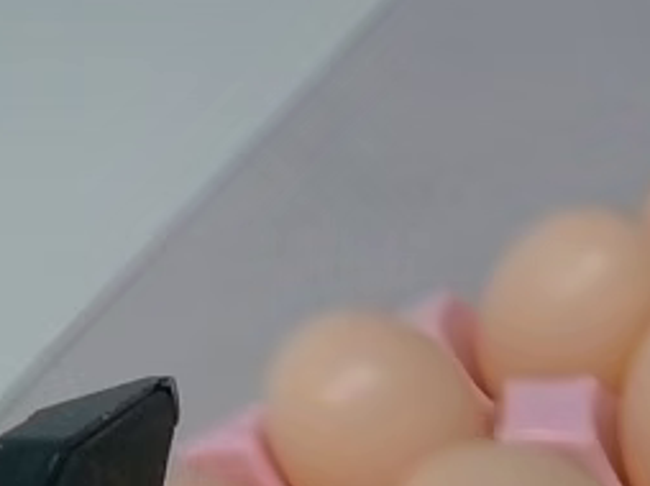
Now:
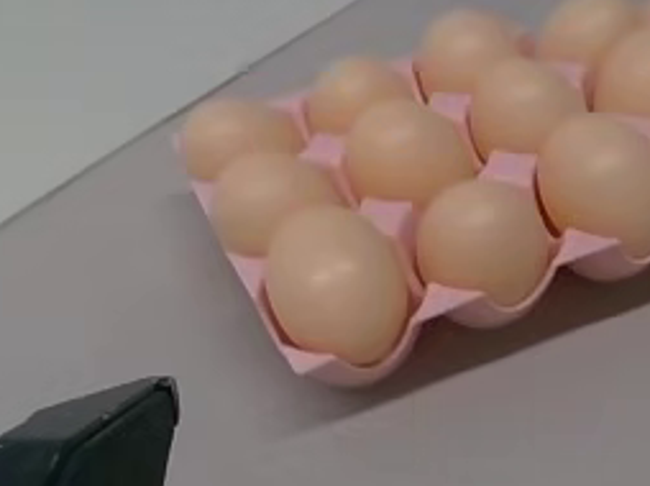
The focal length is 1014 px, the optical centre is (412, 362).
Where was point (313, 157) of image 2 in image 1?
out of view
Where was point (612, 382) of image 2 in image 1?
out of view
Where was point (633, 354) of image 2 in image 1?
out of view
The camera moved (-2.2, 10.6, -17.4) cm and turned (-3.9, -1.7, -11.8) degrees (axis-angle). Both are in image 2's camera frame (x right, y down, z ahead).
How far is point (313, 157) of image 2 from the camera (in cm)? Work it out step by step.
Match in image 1: out of view, so can't triangulate
Depth by eye ≈ 33.1 cm
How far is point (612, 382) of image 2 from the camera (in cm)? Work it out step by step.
Match in image 1: out of view, so can't triangulate
Depth by eye ≈ 29.4 cm
